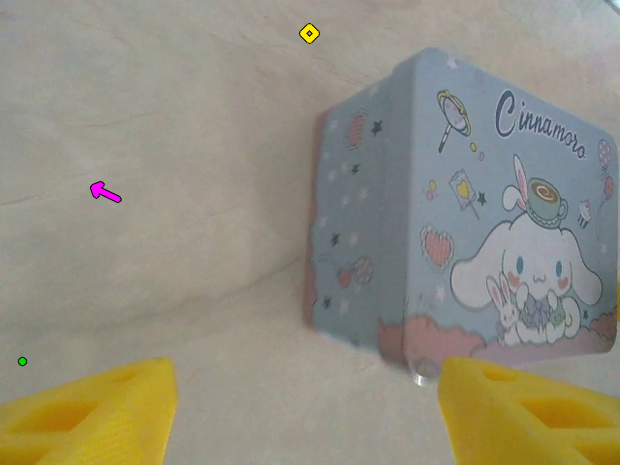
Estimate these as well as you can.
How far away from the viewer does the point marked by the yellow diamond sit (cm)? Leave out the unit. 20.8
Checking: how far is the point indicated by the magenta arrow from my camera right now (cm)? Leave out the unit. 15.3
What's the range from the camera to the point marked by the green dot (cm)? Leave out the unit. 13.9
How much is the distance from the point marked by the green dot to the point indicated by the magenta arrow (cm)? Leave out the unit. 7.0
